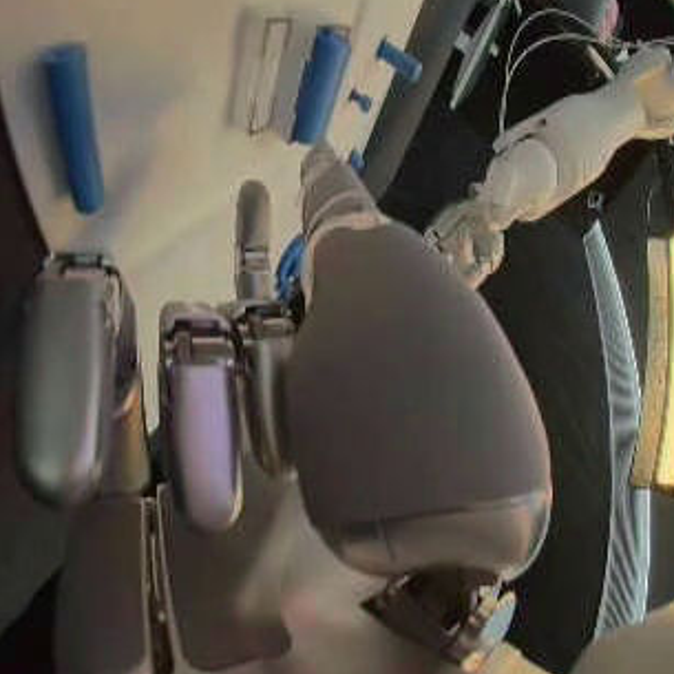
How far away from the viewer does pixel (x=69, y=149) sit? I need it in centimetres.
Roughly 6.3 centimetres.
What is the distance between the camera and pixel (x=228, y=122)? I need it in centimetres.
14.2 centimetres.
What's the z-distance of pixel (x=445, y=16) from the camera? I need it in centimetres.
That's 35.1 centimetres.
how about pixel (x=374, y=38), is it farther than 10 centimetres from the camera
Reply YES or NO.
YES
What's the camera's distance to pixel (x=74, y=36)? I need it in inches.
It's roughly 1.9 inches from the lens.
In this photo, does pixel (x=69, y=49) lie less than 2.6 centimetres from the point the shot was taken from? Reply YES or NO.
NO
